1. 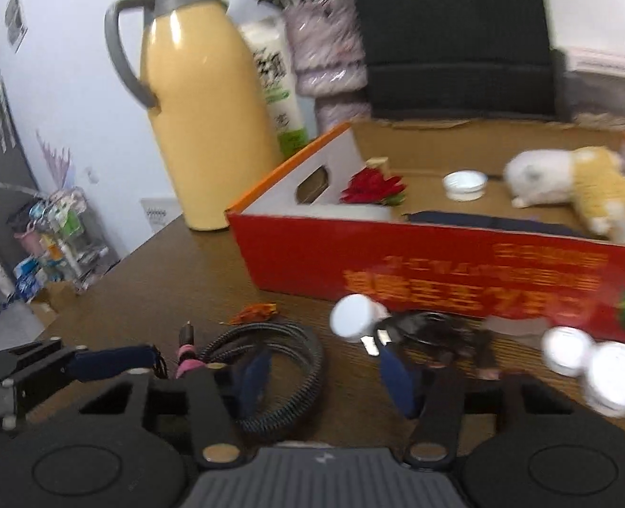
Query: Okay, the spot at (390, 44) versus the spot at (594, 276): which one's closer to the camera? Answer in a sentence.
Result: Depth-wise, of the spot at (390, 44) and the spot at (594, 276), the nearer is the spot at (594, 276).
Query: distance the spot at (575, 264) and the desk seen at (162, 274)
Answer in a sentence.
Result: The straight-line distance between the spot at (575, 264) and the desk seen at (162, 274) is 347 millimetres.
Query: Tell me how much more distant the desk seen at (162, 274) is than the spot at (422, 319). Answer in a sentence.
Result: The depth gap between the spot at (422, 319) and the farther desk seen at (162, 274) is 144 millimetres.
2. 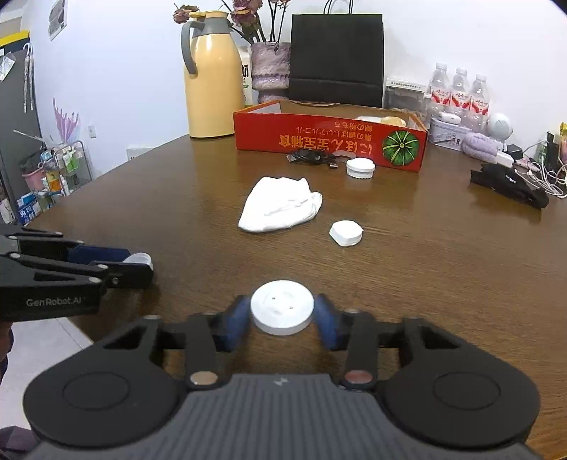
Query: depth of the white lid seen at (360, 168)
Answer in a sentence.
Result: Seen from the camera, the white lid seen at (360, 168) lies at a depth of 335 millimetres.
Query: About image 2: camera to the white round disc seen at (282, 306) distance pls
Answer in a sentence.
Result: The white round disc seen at (282, 306) sits 147 millimetres from the camera.
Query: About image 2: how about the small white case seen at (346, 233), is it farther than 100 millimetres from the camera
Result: yes
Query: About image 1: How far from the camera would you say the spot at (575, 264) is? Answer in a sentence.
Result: The camera sees the spot at (575, 264) at a depth of 139 millimetres.
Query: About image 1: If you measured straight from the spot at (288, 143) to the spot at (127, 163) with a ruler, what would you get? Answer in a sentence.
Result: The spot at (288, 143) and the spot at (127, 163) sit about 844 millimetres from each other.
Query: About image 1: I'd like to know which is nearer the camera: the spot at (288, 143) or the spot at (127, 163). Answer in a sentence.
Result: Of the two, the spot at (288, 143) and the spot at (127, 163), the one nearest the camera is the spot at (288, 143).
